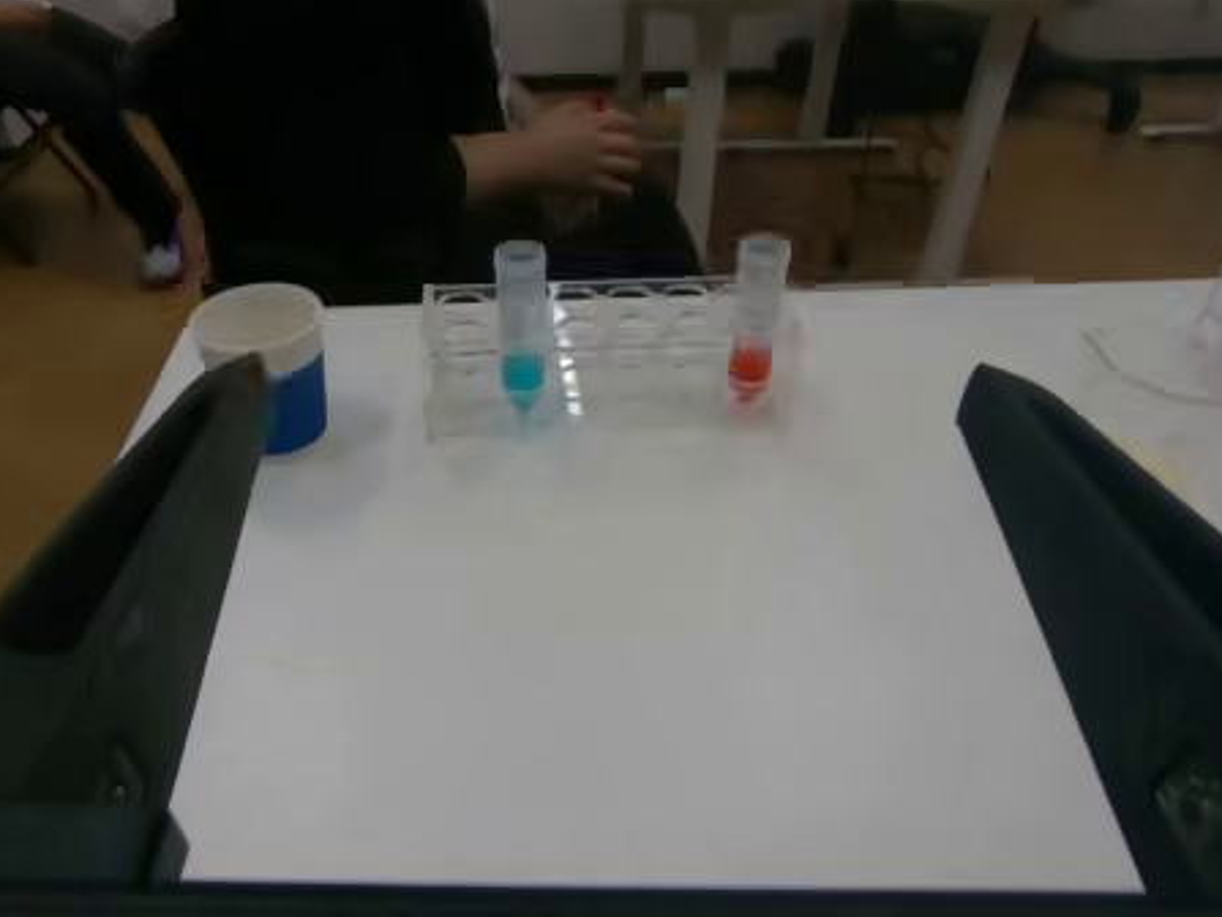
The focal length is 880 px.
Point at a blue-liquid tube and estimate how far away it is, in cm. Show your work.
Location: (519, 257)
Opposite edges: (520, 241), (527, 410)
Apparent span = sqrt((527 - 520)**2 + (410 - 241)**2) = 169 px
Actual span ~ 10.8 cm
Depth = focal length * actual span / apparent span = 880 * 10.8 / 169 = 56.2 cm
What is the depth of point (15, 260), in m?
2.270
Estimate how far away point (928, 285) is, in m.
2.067
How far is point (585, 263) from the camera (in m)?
1.050
